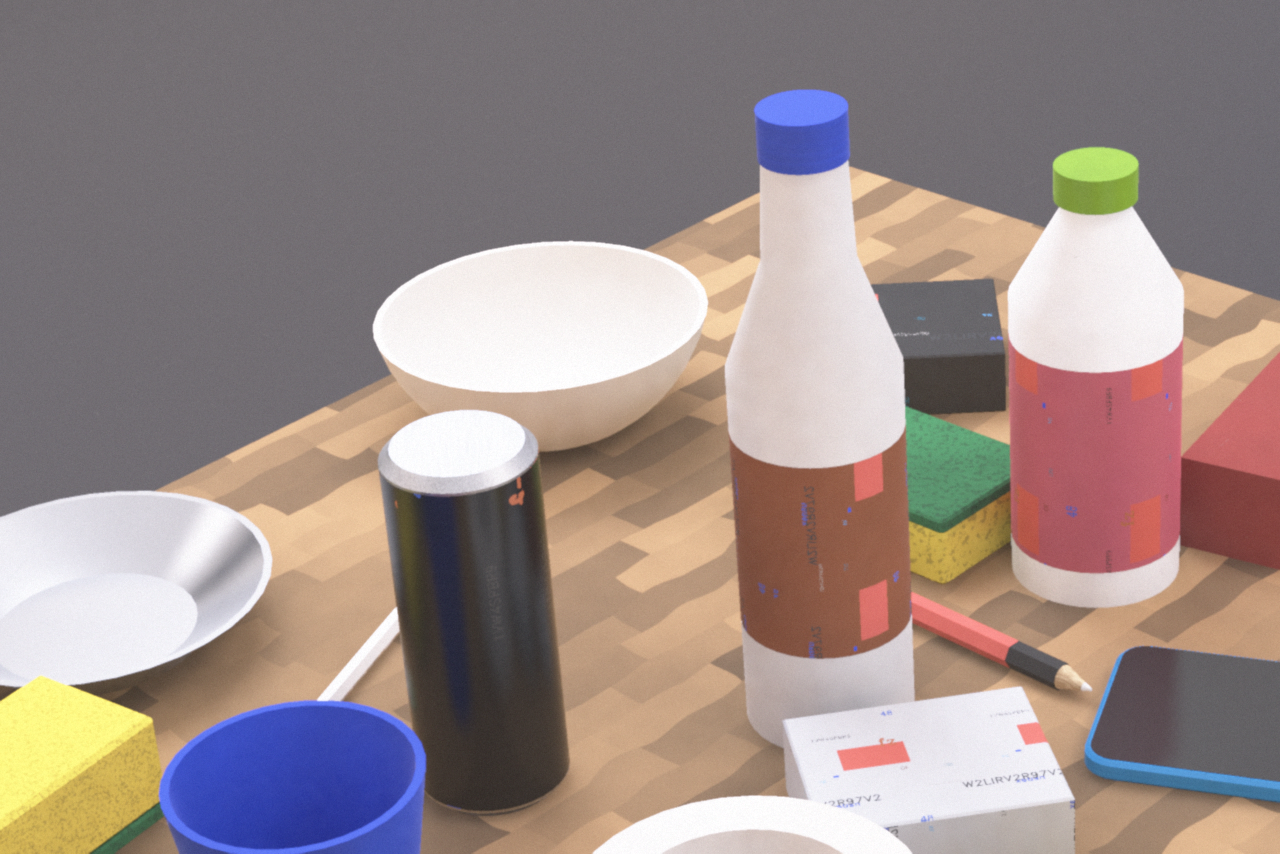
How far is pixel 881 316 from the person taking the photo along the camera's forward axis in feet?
3.246

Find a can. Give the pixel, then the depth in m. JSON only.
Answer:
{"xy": [476, 609], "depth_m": 0.980}

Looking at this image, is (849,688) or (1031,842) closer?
(1031,842)

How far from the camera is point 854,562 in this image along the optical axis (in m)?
1.006

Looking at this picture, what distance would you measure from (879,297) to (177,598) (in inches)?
13.22

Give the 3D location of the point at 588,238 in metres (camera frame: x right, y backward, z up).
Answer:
(-0.050, -2.908, 0.184)

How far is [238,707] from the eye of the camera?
1.095 meters

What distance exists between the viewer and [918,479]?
1.148 metres

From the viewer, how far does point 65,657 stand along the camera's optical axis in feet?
3.696

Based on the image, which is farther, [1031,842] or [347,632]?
[347,632]

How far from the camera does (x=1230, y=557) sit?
1137 millimetres

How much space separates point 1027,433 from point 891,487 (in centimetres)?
10.9

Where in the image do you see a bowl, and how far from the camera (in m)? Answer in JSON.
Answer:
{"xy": [545, 336], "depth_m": 1.313}

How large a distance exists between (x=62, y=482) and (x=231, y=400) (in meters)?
0.185

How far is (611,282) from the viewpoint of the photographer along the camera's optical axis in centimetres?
130.9

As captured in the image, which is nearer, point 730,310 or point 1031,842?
point 1031,842

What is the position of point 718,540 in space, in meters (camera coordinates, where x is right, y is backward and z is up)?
(0.031, -1.176, -0.045)

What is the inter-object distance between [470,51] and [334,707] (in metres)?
2.478

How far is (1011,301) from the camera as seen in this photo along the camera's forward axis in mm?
1083
